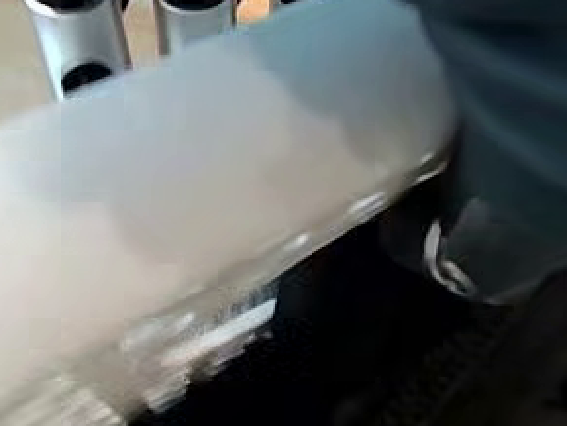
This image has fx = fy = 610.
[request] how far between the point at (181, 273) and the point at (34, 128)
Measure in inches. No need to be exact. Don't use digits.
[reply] one inch
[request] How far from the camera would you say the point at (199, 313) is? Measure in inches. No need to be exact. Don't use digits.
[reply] four inches
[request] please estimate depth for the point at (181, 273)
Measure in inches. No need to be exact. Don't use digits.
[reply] three inches
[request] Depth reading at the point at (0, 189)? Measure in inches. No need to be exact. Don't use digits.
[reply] three inches
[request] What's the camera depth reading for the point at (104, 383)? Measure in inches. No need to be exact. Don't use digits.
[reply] four inches
